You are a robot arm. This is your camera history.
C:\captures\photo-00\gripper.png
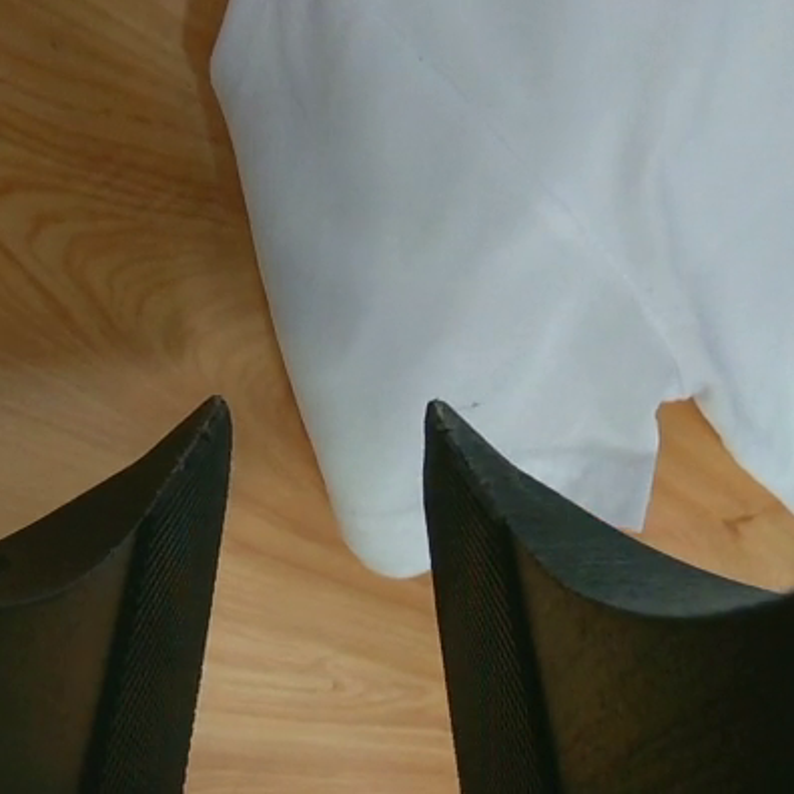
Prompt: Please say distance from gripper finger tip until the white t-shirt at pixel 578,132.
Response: I'd put it at 9.1 centimetres.

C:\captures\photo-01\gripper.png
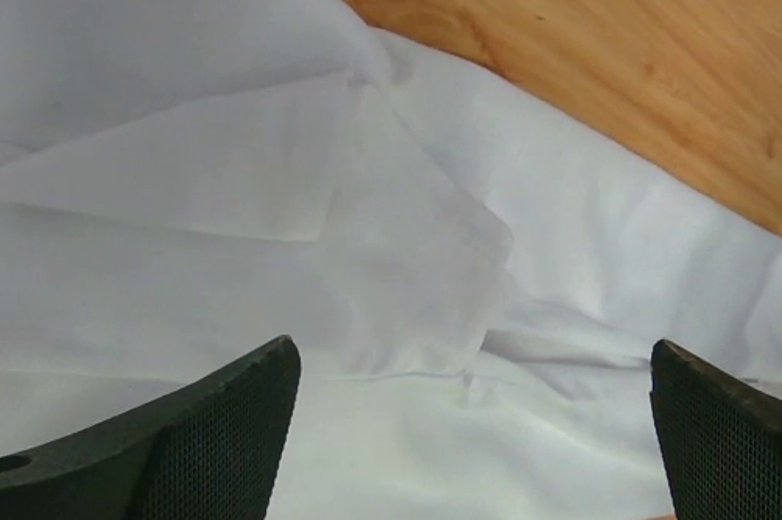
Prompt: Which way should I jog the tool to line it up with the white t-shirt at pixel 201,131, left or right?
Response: Left.

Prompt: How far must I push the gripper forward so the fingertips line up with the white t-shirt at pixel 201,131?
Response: Looks like 7.2 centimetres.

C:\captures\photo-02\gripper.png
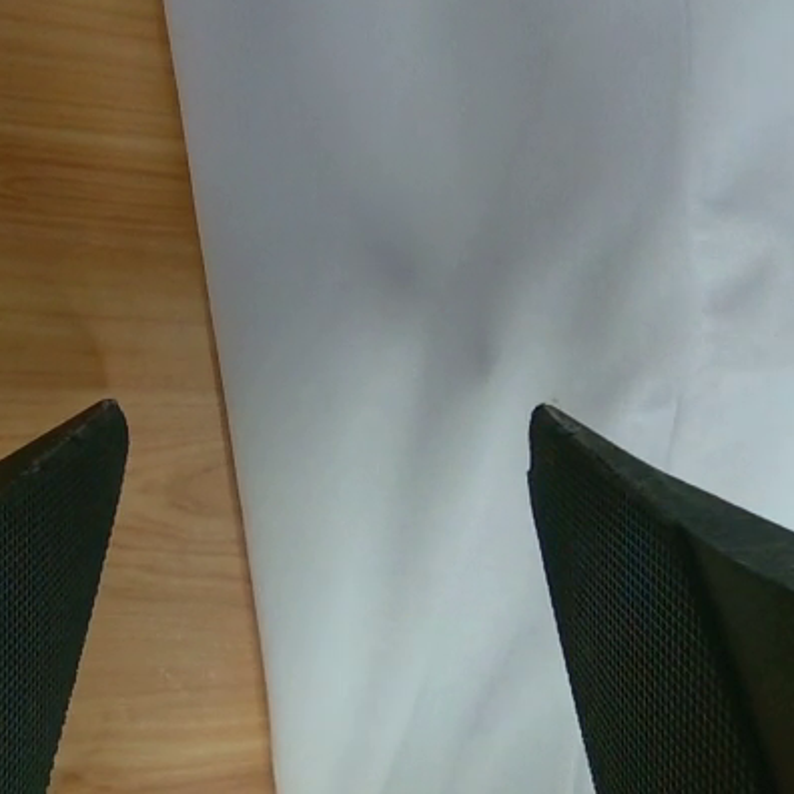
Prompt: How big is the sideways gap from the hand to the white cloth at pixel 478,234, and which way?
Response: About 3.2 centimetres to the right, I think.

